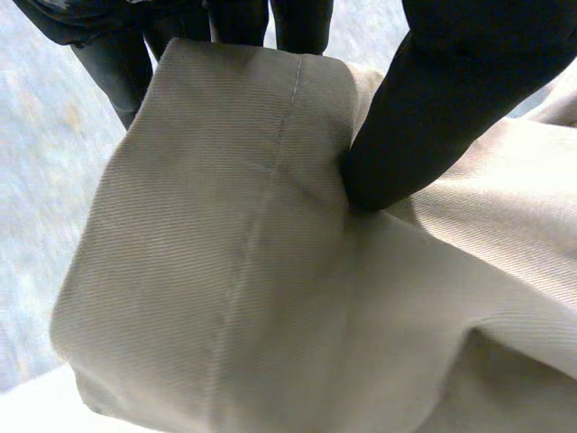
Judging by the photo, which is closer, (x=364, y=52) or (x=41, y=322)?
(x=41, y=322)

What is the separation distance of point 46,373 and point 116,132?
1.467ft

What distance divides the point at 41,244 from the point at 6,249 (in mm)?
50

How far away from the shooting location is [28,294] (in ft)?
1.977

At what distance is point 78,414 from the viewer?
0.464 meters

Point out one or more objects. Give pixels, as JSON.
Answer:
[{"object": "shorts", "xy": [225, 271]}]

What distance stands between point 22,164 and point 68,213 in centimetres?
10.5

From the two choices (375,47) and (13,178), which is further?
(375,47)

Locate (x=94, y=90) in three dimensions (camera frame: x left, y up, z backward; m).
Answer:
(0.341, 0.225, -0.614)

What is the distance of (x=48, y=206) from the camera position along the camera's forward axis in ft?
1.977

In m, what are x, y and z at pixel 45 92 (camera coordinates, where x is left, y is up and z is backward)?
(0.408, 0.213, -0.587)

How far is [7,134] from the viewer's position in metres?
0.573

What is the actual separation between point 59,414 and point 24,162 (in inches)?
15.63

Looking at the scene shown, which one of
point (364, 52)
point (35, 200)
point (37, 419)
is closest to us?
point (37, 419)

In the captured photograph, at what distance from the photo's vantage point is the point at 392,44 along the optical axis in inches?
32.74

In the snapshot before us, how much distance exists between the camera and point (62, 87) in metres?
0.596

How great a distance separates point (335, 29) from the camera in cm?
77.1

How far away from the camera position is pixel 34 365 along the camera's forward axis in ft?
2.018
